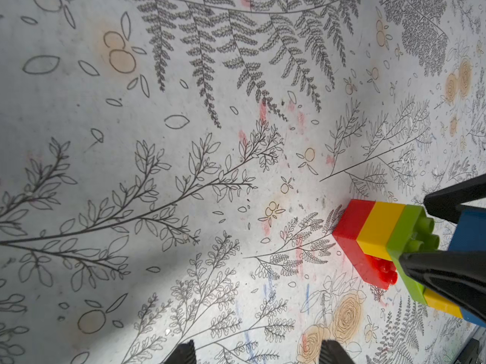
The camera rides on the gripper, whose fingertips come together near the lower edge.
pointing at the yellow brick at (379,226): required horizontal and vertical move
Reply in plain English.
The sideways and vertical offset from the gripper's axis to the yellow brick at (379,226) is 0.078m right and 0.006m up.
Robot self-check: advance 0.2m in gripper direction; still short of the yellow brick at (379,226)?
nope
